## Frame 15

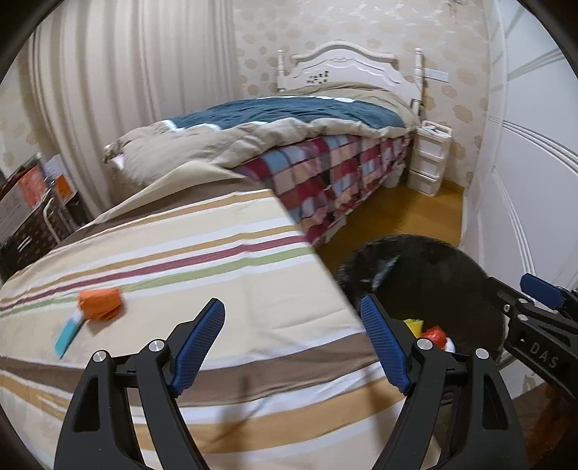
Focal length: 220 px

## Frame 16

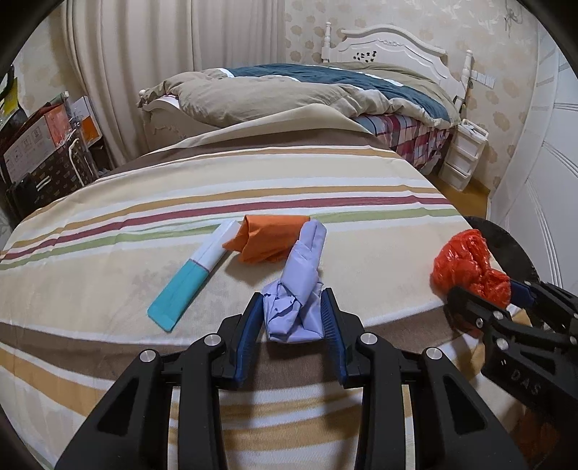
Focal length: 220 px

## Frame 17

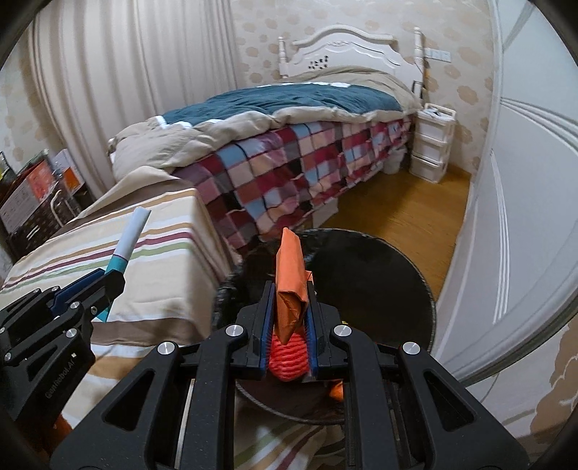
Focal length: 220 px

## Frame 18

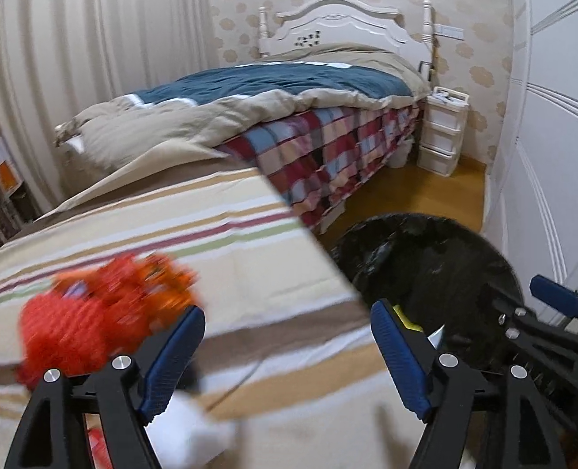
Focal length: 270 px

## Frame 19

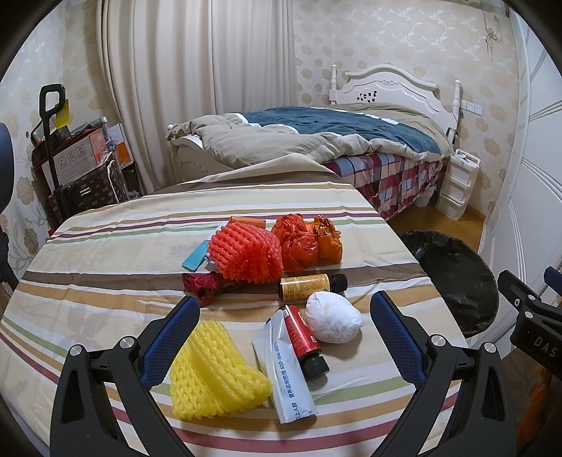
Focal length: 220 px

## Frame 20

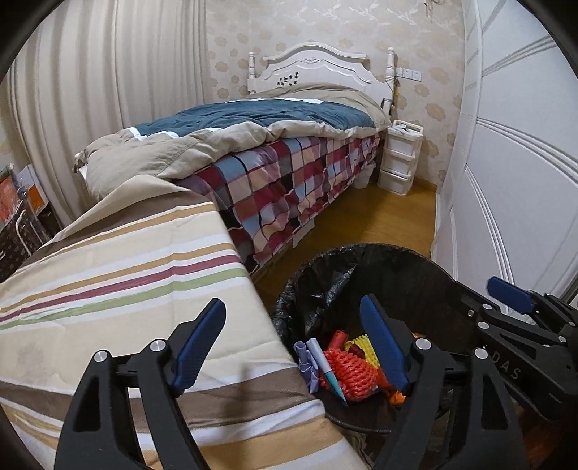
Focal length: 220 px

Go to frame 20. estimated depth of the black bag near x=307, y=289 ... 11 in
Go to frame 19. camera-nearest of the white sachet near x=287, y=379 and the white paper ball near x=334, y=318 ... the white sachet
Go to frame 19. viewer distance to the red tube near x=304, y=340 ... 6 in
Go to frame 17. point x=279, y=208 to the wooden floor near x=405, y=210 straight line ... 36 in
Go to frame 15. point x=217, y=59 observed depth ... 63 in
